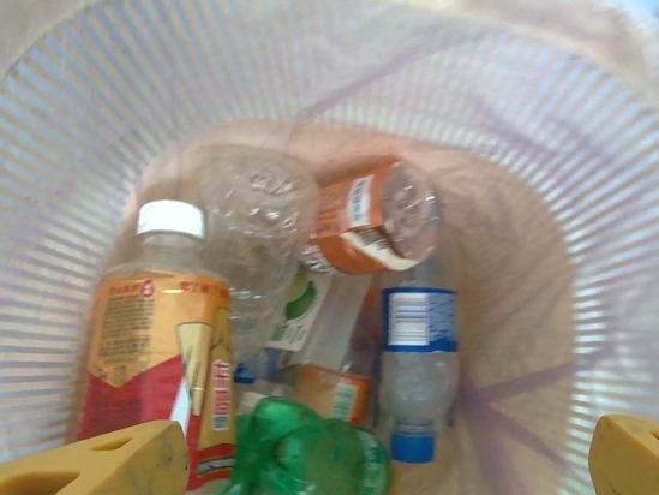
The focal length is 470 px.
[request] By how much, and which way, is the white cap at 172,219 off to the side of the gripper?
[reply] 0.099 m to the left.
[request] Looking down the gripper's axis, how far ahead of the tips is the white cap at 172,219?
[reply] 0.135 m ahead.
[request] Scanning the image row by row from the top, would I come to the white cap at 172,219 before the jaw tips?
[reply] Yes.
